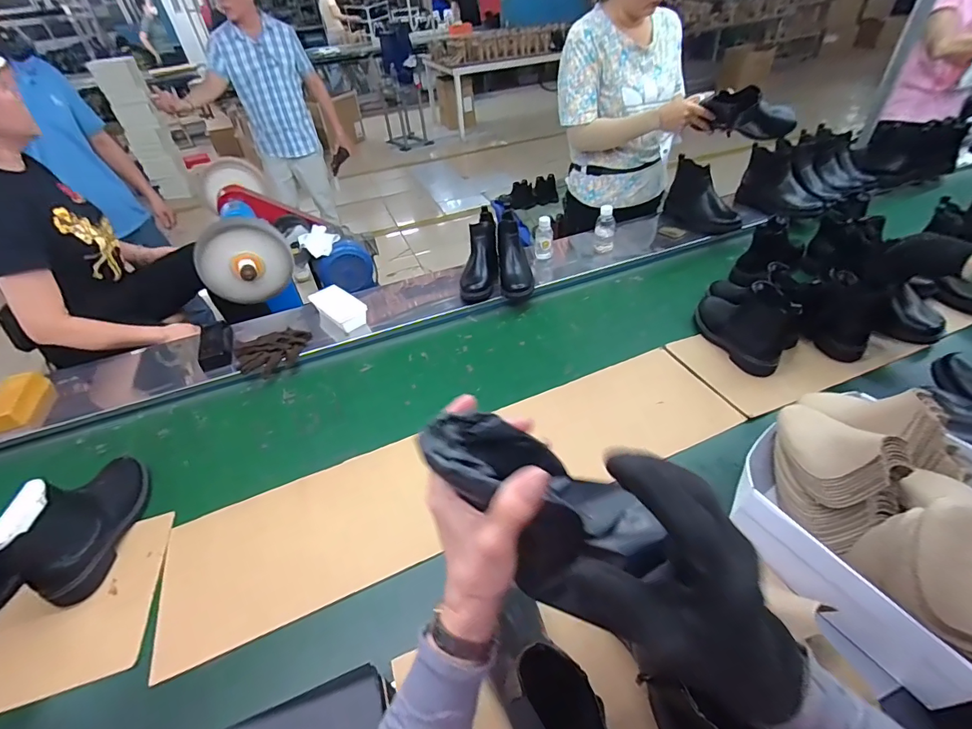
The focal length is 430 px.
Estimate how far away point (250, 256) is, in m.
1.263
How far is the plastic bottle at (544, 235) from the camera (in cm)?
126.8
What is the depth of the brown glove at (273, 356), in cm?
104.8
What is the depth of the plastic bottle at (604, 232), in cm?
125.9
